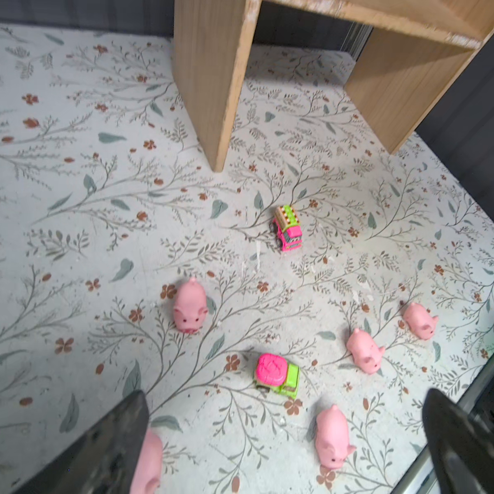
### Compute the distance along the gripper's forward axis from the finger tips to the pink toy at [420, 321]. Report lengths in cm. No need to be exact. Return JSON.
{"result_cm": 22}

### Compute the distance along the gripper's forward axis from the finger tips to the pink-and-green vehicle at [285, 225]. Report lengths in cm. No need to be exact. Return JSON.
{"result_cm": 26}

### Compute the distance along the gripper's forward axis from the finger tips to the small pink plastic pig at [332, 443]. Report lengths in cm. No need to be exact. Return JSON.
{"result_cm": 9}

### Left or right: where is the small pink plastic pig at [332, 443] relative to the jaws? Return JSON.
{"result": "right"}

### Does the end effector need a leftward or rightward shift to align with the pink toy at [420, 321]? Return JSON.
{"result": "right"}

